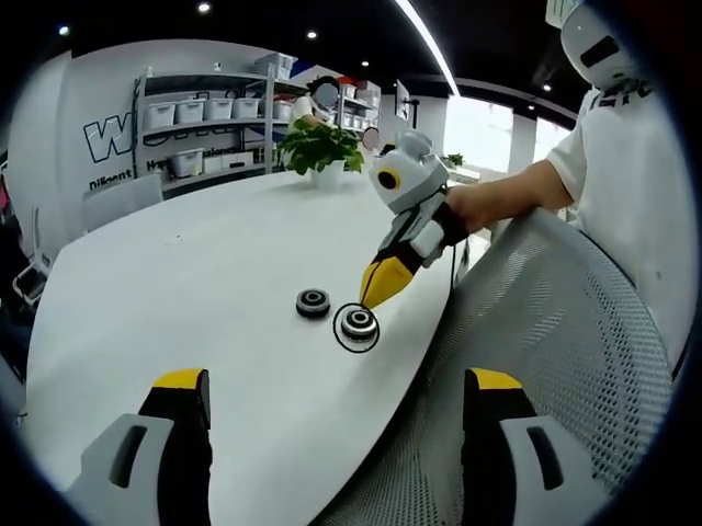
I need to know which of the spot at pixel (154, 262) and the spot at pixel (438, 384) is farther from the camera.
spot at pixel (154, 262)
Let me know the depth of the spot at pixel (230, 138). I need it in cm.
235.4
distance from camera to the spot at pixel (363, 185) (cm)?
104.4
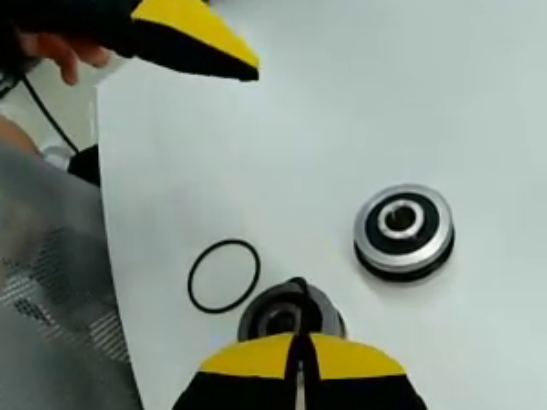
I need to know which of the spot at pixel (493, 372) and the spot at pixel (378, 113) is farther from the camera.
spot at pixel (378, 113)
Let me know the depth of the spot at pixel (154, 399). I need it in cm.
16.6
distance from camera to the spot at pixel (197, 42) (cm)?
10.8
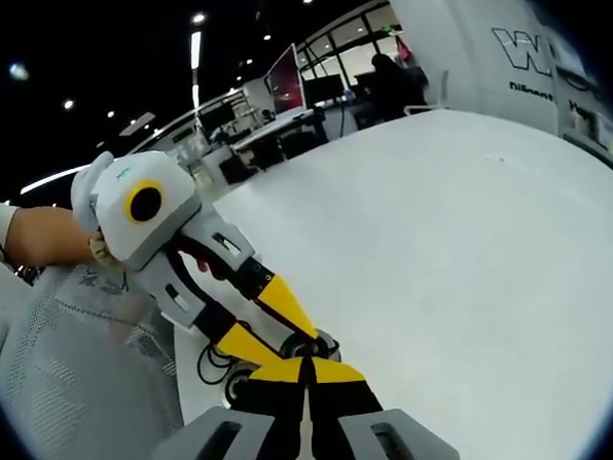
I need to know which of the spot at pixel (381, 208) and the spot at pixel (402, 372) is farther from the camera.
spot at pixel (381, 208)
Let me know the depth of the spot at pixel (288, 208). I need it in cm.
34.4
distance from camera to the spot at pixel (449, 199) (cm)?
23.2
